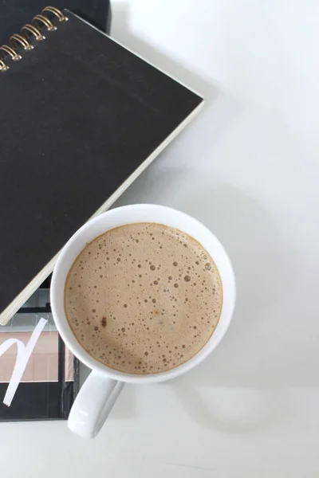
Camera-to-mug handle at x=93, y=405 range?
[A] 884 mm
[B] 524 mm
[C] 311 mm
[C] 311 mm
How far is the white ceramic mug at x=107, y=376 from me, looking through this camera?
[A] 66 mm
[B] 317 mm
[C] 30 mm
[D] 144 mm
[B] 317 mm
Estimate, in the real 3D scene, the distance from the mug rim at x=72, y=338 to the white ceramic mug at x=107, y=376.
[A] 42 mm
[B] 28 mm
[B] 28 mm
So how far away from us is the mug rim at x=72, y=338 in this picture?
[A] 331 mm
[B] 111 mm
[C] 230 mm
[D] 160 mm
[A] 331 mm
